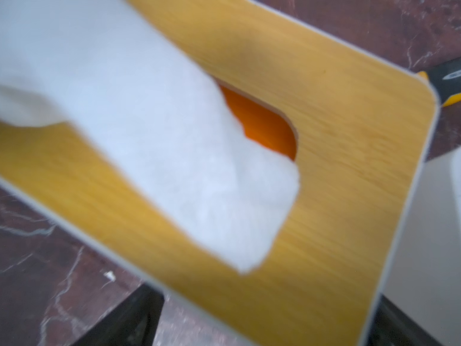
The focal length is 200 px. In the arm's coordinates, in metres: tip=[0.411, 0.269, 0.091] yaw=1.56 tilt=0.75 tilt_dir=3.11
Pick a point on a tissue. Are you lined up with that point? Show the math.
Tissue: at (75, 61)
Going straight down, the gripper lands at: (255, 290)
Offset right in the picture ≈ -0.049 m
Offset up in the picture ≈ 0.061 m
Picture right, in the arm's axes = (cos(yaw), sin(yaw)) = (cos(1.56), sin(1.56)) = (0.011, 1.000)
Picture up, in the arm's axes = (-sin(yaw), cos(yaw)) = (-1.000, 0.011)
Move = offset right × picture right + offset up × picture up = -0.049 × (0.011, 1.000) + 0.061 × (-1.000, 0.011) = (-0.062, -0.048) m
Goal = tip + move = (0.411, 0.269) + (-0.062, -0.048) = (0.349, 0.221) m
Length of the move = √((-0.062)² + (-0.048)²) = 0.078 m
Lined up (within 0.02 m)? 0.078 ≥ 0.02, so no
